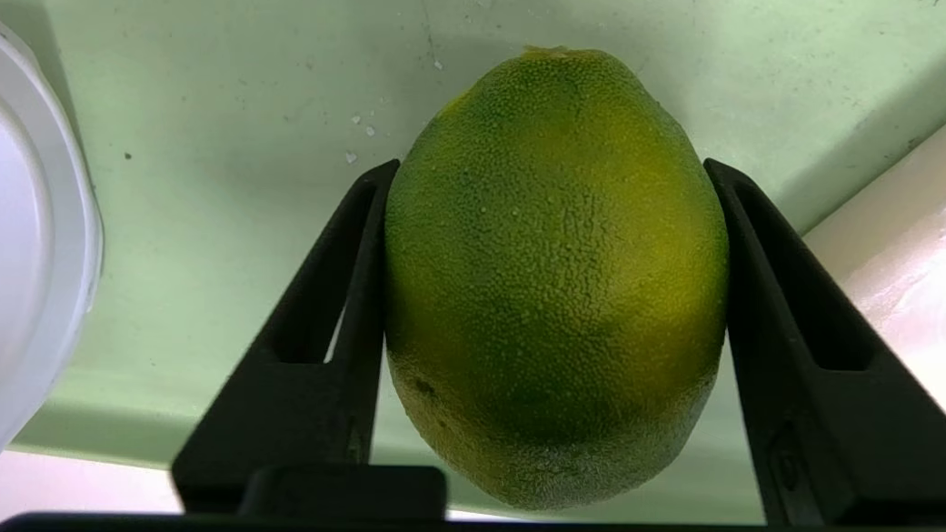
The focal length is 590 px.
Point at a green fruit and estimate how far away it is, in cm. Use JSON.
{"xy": [558, 228], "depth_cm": 8.4}
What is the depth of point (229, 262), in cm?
14.8
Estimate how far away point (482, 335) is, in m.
0.086
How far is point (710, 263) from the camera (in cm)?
9.1
